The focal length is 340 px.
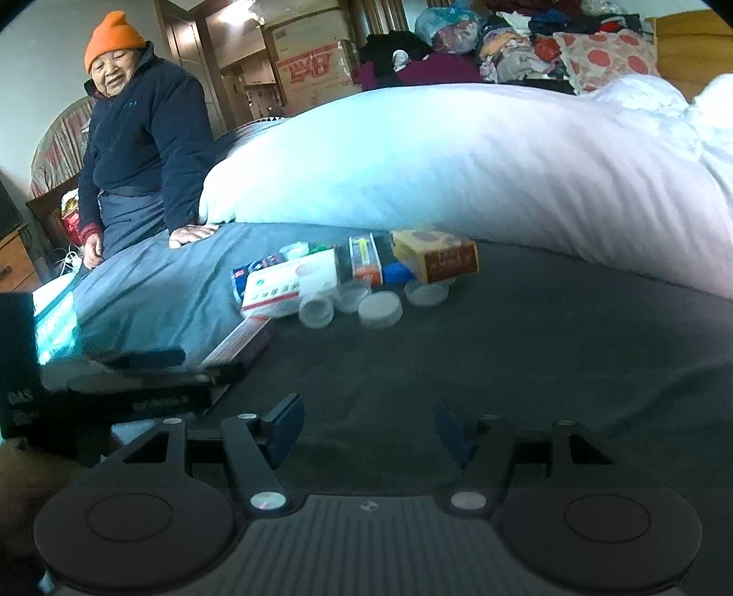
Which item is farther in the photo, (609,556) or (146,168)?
(146,168)

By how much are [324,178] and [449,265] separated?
293 millimetres

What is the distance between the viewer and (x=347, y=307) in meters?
0.324

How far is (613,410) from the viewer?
0.167 m

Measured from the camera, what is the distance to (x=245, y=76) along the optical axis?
3900 mm

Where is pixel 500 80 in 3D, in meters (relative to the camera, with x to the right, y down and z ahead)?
(0.611, -1.129, 1.237)

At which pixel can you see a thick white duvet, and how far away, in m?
(458, 160), 0.359 m

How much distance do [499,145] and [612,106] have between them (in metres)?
0.235

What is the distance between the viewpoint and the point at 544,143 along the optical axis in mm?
302

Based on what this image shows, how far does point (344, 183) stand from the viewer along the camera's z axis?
46.4 centimetres

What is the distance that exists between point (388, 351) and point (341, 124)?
384 mm

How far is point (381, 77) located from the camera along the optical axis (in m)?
1.315

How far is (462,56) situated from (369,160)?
1359 millimetres

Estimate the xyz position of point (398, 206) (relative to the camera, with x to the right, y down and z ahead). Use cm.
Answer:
(3.4, -14.6, 42.7)

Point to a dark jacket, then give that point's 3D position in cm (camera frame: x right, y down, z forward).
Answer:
[141,137], at (-61.6, -48.8, 66.0)

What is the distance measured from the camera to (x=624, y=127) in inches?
10.68

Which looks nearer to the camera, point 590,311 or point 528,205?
point 590,311

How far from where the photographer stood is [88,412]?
13.2 centimetres

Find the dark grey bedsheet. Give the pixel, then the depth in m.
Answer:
(526, 348), 0.231 m

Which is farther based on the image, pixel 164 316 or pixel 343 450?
pixel 164 316

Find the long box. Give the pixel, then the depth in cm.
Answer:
(242, 339), 29.3 cm
